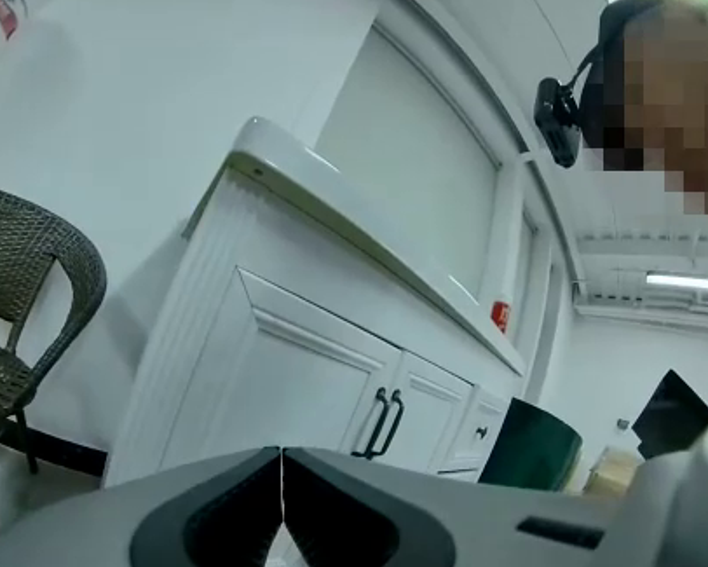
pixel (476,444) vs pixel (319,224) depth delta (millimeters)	341
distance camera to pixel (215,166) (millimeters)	681
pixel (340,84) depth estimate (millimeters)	1001
